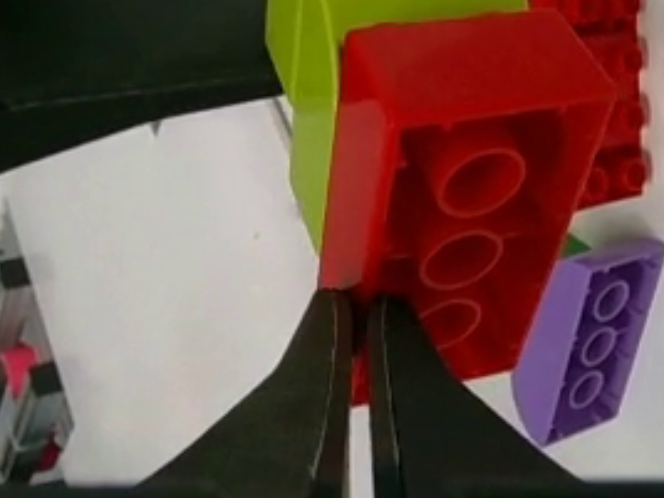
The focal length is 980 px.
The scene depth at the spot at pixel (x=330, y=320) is 0.129 m.
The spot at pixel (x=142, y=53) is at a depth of 0.173 m.
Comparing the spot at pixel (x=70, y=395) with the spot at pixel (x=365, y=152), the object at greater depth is the spot at pixel (x=70, y=395).
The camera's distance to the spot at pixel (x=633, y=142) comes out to 0.260 m.
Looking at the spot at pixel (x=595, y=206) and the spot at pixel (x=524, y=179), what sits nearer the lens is the spot at pixel (x=524, y=179).
